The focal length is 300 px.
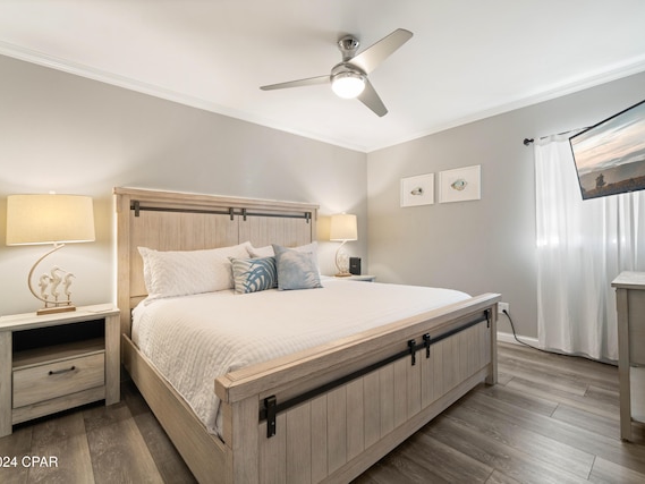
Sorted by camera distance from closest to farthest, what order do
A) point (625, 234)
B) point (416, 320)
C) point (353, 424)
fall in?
point (353, 424) → point (416, 320) → point (625, 234)

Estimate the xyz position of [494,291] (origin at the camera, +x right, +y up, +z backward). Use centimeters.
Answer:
(193, -56, -328)

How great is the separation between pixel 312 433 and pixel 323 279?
220cm

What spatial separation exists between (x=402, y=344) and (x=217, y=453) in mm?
987

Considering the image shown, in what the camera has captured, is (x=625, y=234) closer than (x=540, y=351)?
Yes

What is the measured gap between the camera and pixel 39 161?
2388 mm

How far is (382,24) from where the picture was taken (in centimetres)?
200

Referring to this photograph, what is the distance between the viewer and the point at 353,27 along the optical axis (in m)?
2.04

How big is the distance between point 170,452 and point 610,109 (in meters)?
4.17

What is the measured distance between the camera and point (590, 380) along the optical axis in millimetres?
2303

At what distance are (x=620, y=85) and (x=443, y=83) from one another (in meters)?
1.49

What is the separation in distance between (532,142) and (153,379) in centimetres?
381

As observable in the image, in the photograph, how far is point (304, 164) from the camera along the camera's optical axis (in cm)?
398

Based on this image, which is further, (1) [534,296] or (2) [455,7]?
(1) [534,296]

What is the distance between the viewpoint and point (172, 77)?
271 cm

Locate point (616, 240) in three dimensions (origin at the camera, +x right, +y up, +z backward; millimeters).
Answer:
(2561, 8, -2493)

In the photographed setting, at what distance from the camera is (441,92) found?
2.92m

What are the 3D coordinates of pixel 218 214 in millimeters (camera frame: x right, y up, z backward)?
(-1032, 271, -3098)

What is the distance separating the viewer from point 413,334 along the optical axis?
1.63 meters

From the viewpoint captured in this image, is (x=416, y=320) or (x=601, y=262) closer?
(x=416, y=320)

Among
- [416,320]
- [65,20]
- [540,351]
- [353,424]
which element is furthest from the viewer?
[540,351]

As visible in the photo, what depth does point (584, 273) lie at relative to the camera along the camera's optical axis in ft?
8.71

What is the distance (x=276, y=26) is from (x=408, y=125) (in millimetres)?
2177
